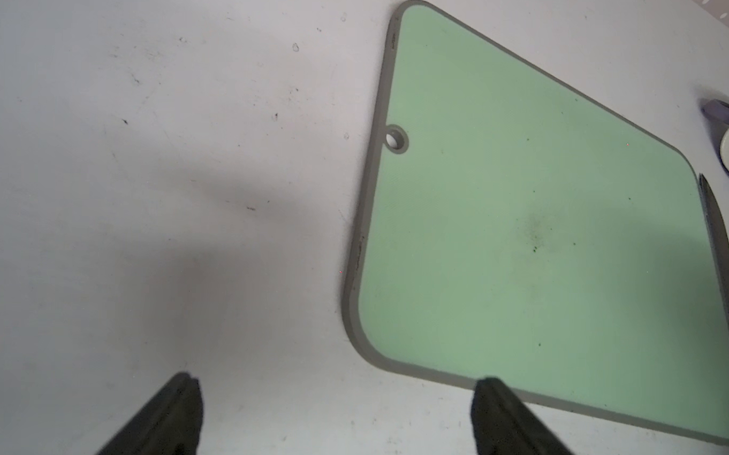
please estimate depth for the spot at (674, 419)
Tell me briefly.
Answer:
26.7cm from the camera.
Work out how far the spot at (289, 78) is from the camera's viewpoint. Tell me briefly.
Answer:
About 19.6cm from the camera.
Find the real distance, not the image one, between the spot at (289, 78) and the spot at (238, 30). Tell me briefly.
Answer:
Somewhere around 3.8cm.
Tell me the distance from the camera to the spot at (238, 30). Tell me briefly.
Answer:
18.8cm.
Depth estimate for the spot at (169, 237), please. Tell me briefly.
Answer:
15.4cm, roughly.
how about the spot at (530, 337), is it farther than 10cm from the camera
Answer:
yes
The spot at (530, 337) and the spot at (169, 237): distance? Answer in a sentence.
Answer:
My estimate is 20.4cm.
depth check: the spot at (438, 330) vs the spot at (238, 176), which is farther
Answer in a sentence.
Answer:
The spot at (438, 330) is the more distant one.
